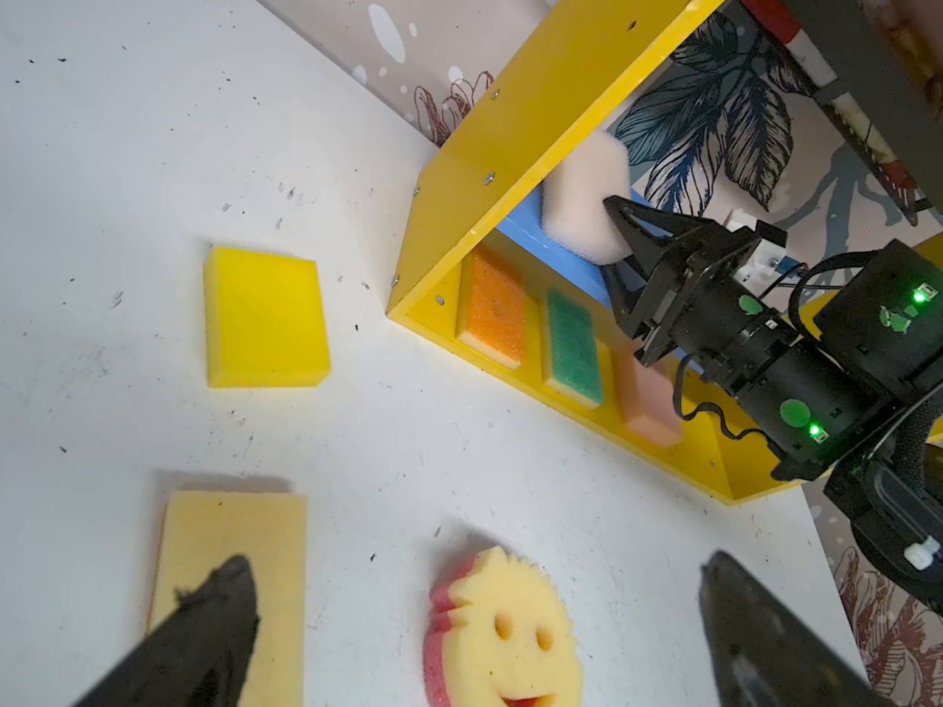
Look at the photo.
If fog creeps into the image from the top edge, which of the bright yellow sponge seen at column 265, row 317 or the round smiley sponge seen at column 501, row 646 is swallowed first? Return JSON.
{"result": "the bright yellow sponge"}

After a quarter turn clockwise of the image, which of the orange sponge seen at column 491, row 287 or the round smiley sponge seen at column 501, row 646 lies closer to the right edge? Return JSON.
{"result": "the orange sponge"}

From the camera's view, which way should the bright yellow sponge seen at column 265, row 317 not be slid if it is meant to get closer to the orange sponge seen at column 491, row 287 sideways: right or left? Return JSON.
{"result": "left"}

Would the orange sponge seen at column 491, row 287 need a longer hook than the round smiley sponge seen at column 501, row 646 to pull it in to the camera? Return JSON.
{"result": "yes"}

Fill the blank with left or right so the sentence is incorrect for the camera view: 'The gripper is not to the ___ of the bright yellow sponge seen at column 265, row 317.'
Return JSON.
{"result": "right"}

